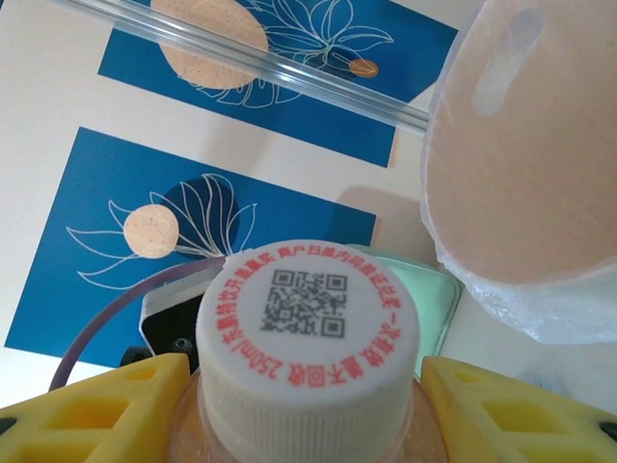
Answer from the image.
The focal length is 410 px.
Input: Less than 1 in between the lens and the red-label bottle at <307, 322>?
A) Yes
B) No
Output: B
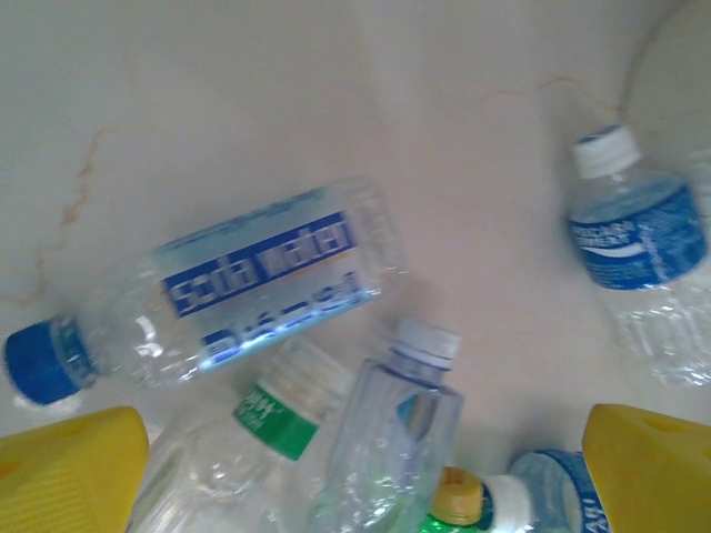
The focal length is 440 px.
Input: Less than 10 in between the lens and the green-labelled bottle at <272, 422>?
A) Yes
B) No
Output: A
